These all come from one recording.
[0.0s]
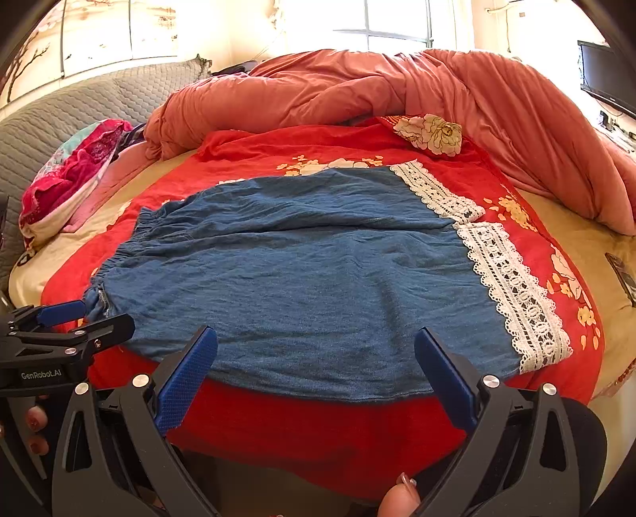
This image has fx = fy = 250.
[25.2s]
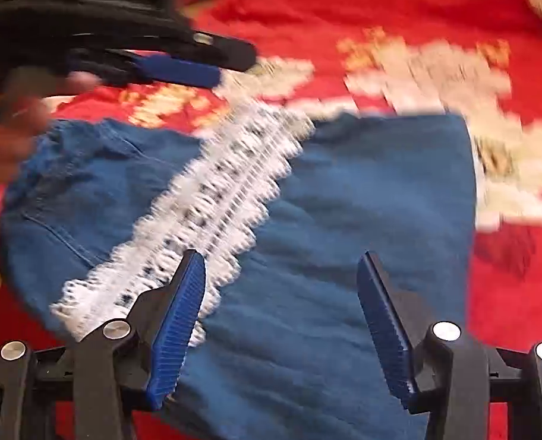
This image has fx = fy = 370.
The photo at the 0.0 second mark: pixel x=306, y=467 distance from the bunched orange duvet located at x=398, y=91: 27.8 in
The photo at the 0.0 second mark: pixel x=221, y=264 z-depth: 9.5 in
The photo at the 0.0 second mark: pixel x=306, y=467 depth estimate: 5.5 in
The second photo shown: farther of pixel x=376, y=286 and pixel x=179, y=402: pixel x=179, y=402
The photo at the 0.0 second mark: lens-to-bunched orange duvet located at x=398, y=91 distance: 18.8 in
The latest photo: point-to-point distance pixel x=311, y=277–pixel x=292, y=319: 1.0 in
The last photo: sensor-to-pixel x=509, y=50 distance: 13.1 in
